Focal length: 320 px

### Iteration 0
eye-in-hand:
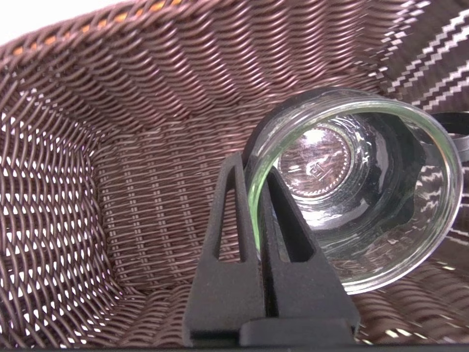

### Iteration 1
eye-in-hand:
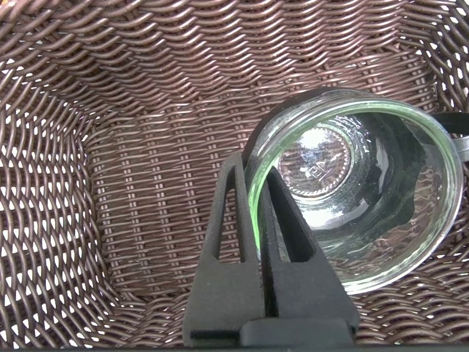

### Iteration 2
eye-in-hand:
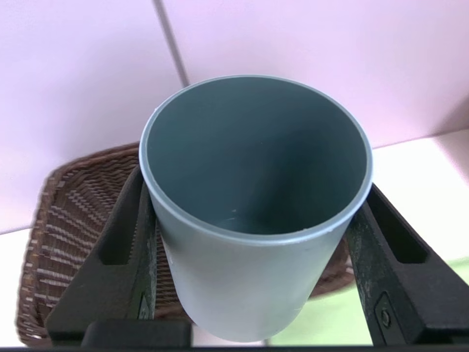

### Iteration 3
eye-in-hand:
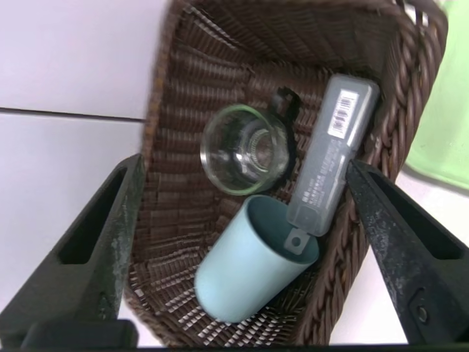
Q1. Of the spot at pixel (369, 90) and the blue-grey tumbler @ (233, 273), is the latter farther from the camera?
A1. yes

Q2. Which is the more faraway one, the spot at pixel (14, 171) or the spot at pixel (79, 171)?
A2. the spot at pixel (79, 171)

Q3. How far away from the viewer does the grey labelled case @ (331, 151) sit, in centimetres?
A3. 21.0 centimetres

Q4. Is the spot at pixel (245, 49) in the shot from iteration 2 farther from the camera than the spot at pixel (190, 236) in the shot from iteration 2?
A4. yes

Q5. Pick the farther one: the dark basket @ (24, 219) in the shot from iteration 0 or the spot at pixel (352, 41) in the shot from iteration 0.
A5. the spot at pixel (352, 41) in the shot from iteration 0

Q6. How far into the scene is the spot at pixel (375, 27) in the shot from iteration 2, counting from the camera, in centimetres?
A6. 30.1 centimetres

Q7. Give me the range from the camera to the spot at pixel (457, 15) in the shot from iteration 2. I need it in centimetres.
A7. 30.6 centimetres

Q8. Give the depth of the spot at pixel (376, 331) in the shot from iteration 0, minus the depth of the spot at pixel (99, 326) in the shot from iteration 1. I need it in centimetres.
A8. -3.1 centimetres

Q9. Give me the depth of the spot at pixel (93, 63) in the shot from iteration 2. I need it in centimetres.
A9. 28.0 centimetres

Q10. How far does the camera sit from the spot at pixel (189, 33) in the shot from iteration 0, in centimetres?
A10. 17.3 centimetres

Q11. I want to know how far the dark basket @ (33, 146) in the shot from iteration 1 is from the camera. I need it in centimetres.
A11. 17.9 centimetres

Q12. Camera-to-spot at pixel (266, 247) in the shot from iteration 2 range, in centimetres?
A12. 8.0 centimetres

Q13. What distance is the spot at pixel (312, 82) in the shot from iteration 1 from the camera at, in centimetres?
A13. 20.7 centimetres

